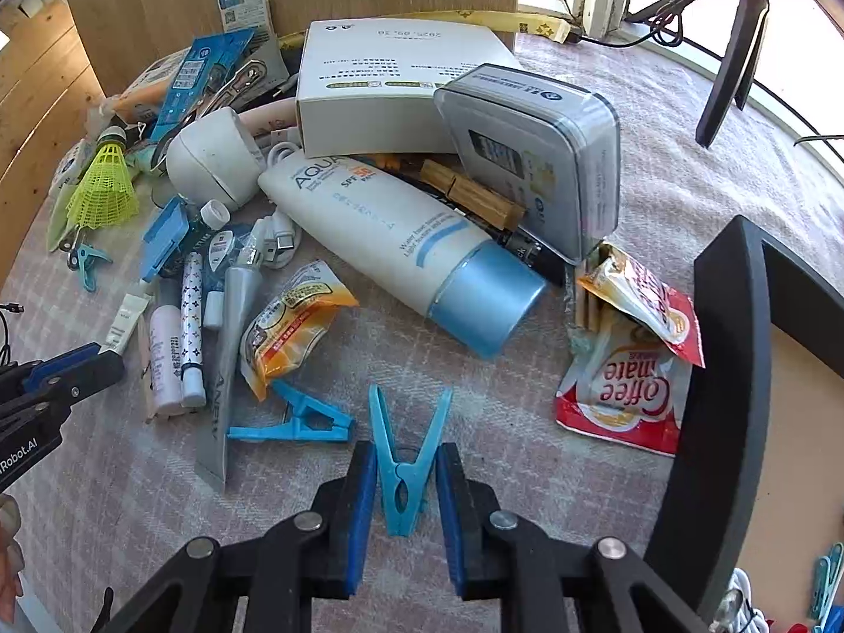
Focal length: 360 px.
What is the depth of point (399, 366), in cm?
14.5
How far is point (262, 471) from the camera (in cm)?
14.1
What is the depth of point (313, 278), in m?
0.13
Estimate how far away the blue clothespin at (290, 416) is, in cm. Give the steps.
Real span ≈ 2.0 cm
Opposite edges: (290, 440), (291, 386)
Span in the image = √((291 − 290)² + (440 − 386)²) = 54 px
Depth = focal length × real span ÷ span in the image = 360 × 2.0 ÷ 54 = 13.3 cm
